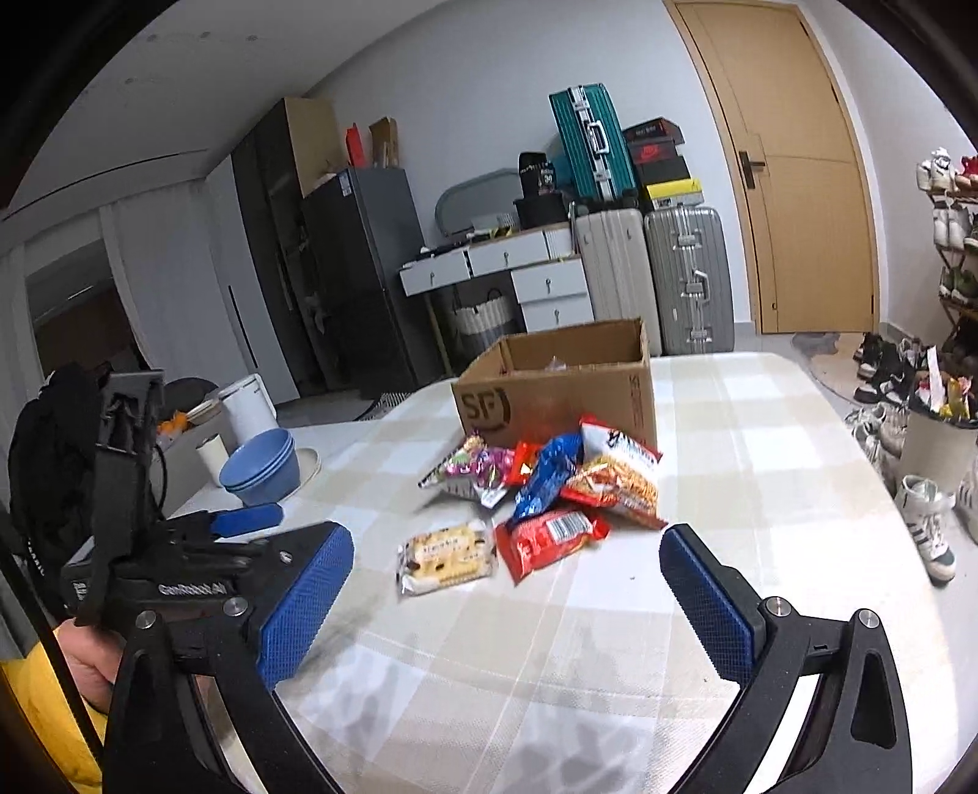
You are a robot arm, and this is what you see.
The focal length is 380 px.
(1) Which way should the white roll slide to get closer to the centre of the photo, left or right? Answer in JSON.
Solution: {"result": "right"}
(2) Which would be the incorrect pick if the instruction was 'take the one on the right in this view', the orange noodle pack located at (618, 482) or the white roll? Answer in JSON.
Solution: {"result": "the white roll"}
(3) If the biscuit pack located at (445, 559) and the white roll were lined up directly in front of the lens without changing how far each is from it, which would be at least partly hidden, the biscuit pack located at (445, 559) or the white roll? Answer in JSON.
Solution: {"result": "the white roll"}
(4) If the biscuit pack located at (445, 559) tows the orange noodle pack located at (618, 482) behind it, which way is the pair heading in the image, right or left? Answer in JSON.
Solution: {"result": "left"}
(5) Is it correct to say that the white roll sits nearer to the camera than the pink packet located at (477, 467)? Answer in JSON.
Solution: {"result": "no"}
